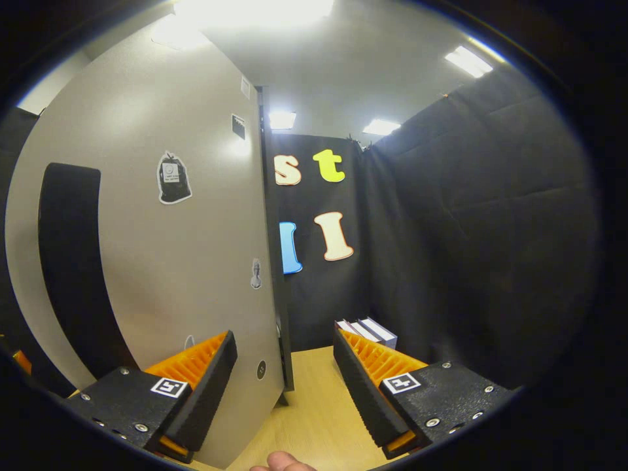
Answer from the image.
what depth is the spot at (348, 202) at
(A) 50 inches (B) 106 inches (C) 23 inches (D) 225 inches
(A) 50 inches
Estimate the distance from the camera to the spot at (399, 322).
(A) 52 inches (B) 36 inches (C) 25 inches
(B) 36 inches
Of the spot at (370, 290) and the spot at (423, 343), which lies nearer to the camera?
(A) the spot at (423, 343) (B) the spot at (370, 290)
(A) the spot at (423, 343)
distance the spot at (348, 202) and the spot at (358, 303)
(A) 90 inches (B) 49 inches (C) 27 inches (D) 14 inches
(C) 27 inches
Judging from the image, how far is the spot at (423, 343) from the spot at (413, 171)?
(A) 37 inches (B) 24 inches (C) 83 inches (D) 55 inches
(A) 37 inches
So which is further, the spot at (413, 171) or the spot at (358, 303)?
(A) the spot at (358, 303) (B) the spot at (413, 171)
(A) the spot at (358, 303)
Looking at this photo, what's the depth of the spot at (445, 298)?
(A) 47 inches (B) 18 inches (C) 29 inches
(C) 29 inches
